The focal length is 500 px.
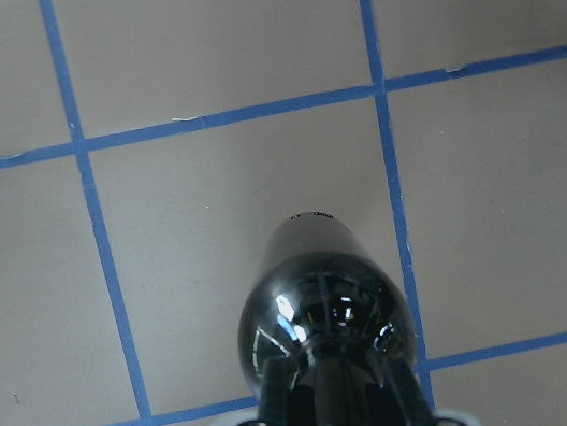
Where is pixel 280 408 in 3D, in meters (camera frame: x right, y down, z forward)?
(-0.001, 0.050, 0.128)

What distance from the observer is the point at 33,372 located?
0.42 metres

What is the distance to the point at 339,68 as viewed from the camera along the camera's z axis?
0.39 m

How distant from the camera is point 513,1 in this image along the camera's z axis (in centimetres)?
38.6

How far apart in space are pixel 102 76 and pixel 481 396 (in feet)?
1.36

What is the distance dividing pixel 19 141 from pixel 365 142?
0.27 metres

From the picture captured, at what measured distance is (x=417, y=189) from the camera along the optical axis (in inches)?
15.98

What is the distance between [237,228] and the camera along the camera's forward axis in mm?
409

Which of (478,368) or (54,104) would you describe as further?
(478,368)

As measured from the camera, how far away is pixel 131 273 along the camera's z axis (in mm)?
414

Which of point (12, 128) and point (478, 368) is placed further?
point (478, 368)

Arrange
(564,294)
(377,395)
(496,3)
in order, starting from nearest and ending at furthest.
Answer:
(377,395)
(496,3)
(564,294)

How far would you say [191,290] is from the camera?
1.365 feet

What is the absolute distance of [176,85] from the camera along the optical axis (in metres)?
0.39

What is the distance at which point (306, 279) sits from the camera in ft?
0.64

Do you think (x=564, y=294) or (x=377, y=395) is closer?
(x=377, y=395)

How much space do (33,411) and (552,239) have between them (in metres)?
0.46

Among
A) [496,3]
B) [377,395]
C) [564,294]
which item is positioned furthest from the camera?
[564,294]

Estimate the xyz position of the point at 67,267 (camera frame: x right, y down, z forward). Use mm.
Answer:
(-177, 44, 413)

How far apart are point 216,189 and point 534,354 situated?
12.08 inches

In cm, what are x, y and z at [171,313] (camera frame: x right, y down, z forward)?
(-9.4, 8.4, 41.9)

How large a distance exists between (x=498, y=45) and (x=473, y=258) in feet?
0.57

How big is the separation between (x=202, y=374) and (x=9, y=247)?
0.621ft
